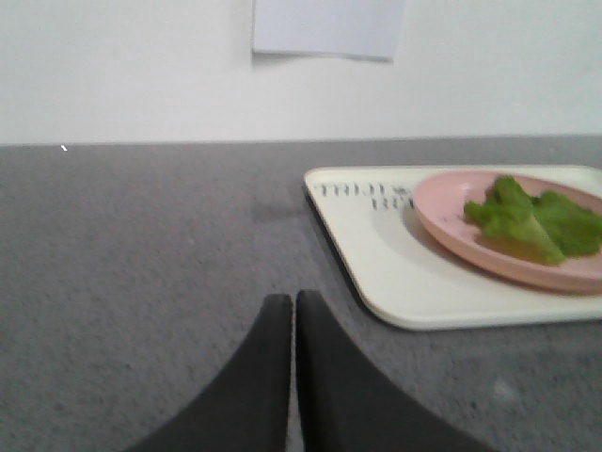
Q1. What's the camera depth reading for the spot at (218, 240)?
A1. 16 in

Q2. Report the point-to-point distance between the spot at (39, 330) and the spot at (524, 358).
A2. 12 in

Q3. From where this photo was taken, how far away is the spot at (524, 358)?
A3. 11 in

